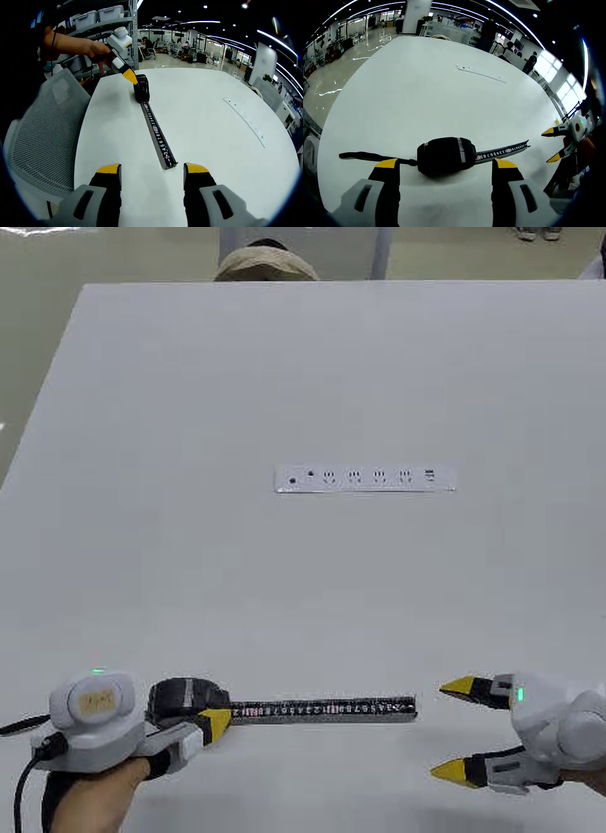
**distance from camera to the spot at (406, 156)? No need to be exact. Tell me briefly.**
Depth: 16cm.

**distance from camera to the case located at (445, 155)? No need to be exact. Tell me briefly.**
Depth: 11cm.

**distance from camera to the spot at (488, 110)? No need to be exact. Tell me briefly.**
Depth: 29cm.

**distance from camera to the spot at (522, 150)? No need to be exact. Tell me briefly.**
Depth: 24cm.

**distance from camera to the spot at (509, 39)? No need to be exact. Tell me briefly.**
Depth: 242cm.

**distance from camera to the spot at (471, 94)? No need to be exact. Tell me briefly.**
Depth: 31cm.

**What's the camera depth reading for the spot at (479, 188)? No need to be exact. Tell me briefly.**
Around 16cm.

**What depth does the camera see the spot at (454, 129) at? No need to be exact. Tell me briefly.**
About 22cm.

